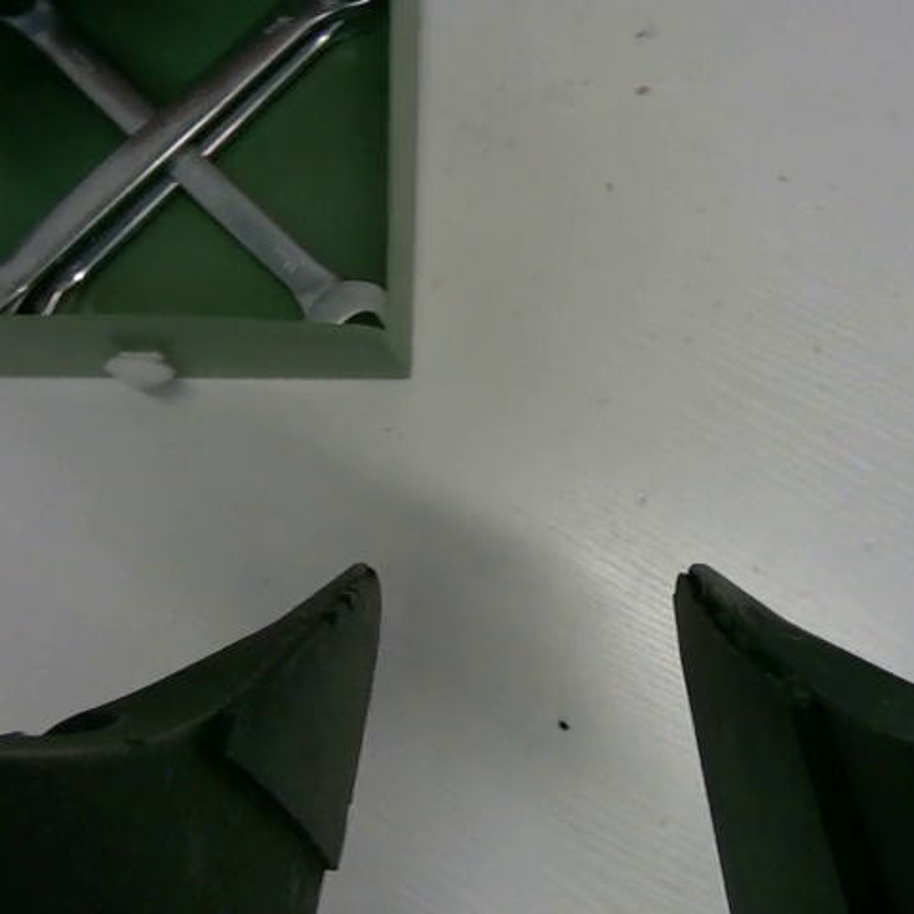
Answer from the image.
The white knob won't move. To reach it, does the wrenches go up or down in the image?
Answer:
Down.
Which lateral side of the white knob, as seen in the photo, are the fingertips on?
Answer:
Right.
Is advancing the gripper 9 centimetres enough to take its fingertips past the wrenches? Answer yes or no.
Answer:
No.
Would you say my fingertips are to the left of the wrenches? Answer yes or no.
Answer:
No.
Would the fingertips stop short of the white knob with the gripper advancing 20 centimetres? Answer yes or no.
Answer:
No.
